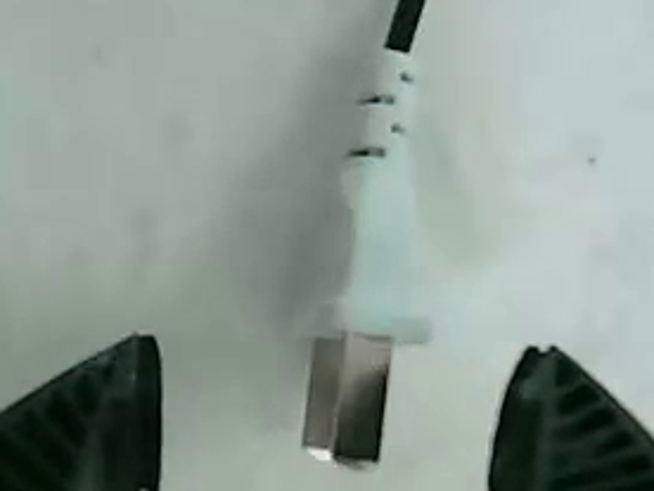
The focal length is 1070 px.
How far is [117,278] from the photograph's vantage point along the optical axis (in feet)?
0.480

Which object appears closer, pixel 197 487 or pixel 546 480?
pixel 546 480

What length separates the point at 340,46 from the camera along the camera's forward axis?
0.149 m

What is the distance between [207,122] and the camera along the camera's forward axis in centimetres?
14.7

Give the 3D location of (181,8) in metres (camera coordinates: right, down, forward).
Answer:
(-0.020, -0.033, 0.147)

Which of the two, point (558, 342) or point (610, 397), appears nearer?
point (610, 397)

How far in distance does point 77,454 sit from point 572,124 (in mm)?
83

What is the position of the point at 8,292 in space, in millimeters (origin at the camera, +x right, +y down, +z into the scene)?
(-44, 7, 145)

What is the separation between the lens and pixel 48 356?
146mm

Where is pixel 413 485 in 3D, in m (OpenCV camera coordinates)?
(0.012, 0.033, 0.150)

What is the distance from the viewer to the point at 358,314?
5.06 inches

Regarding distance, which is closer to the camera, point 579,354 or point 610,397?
point 610,397

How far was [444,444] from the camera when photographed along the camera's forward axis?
151 millimetres

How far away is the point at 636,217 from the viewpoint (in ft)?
0.500

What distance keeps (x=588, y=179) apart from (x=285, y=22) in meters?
0.047

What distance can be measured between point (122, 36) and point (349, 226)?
4.3cm

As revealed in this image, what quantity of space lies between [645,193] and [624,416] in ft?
0.151

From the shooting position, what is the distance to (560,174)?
15.2cm

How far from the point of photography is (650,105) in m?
0.153

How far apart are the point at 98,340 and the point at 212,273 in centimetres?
1.8

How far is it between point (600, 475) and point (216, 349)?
5.8 cm
